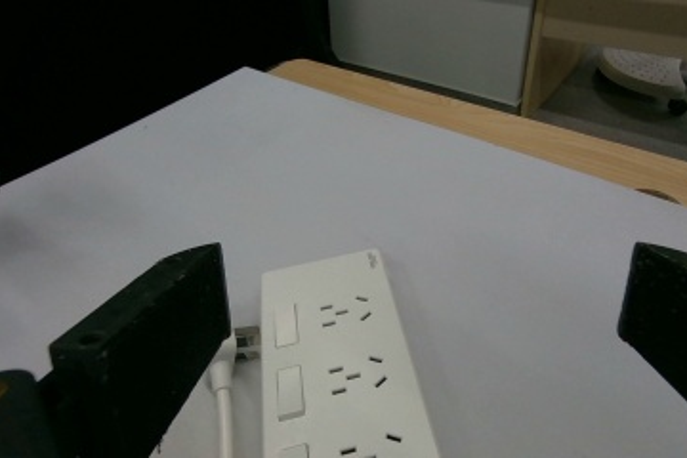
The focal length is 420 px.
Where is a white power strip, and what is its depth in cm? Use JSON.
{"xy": [342, 405], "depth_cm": 21.8}
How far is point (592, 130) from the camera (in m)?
1.45
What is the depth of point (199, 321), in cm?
7.9
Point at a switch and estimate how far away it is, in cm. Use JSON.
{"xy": [291, 386], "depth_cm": 22.6}
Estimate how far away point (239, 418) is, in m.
0.24
